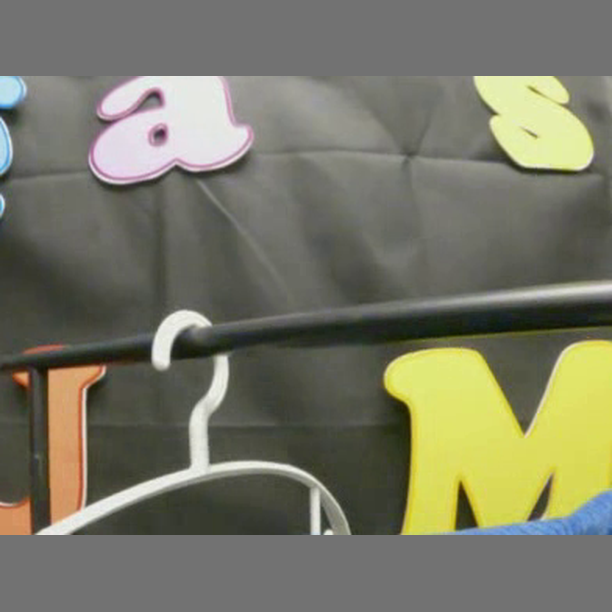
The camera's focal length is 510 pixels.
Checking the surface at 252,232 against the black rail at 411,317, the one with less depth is the black rail at 411,317.
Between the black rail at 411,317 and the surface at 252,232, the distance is 42.1 cm.
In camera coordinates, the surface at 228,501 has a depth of 50.0 cm.
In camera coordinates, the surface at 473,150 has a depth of 65.2 cm.
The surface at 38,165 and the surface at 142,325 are 29.3 cm apart.
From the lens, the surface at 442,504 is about 50.9 cm away.
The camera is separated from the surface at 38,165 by 57.4 cm.
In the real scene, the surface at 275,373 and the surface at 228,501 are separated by 16.9 cm, point to point.
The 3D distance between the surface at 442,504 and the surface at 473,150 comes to 51.7 cm.
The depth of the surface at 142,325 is 55.1 cm.
